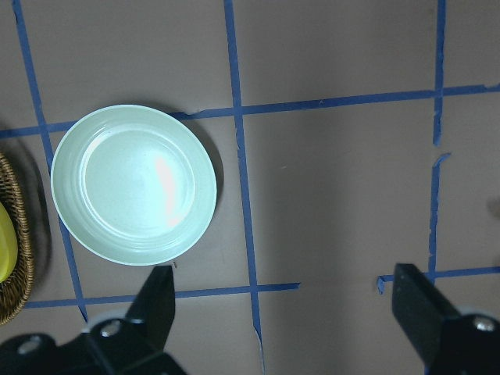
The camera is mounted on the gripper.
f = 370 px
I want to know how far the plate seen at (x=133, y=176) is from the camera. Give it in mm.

449mm

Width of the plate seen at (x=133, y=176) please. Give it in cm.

19.4cm

